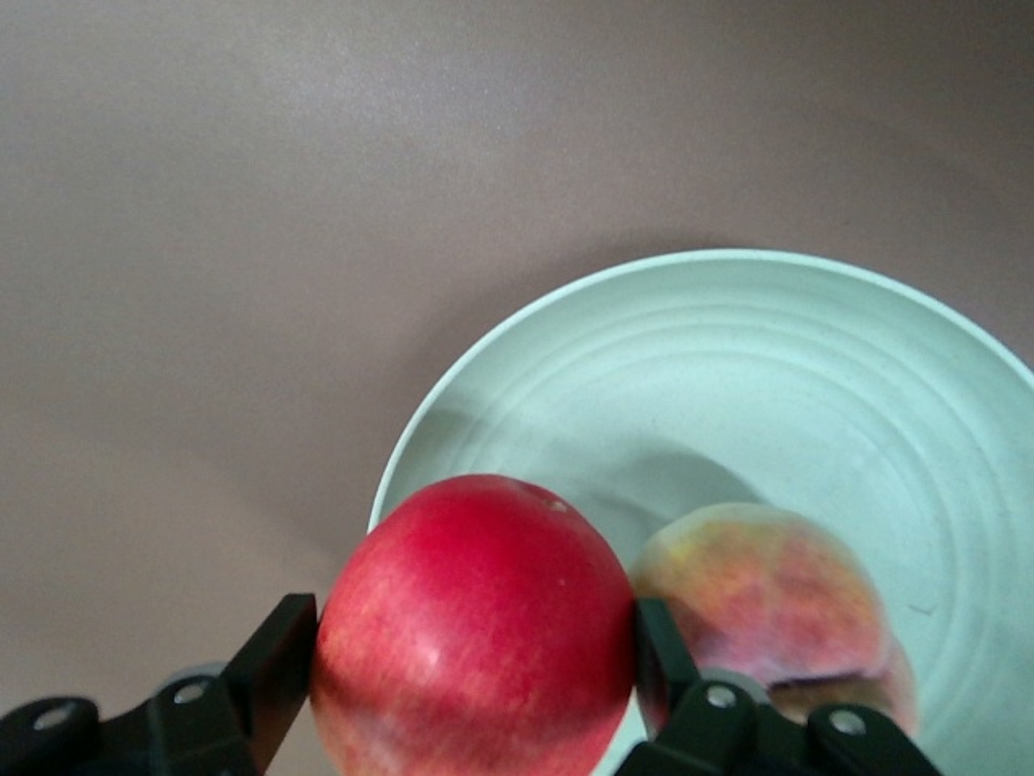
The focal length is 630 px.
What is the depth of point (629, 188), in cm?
19.8
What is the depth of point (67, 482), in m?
0.24
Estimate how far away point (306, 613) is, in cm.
14.5
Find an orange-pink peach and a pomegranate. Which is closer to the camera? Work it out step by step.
Orange-pink peach: pixel (776, 607), depth ≈ 15.4 cm
Pomegranate: pixel (472, 624), depth ≈ 12.2 cm
Compare the depths: 12.2 < 15.4
Closer: pomegranate
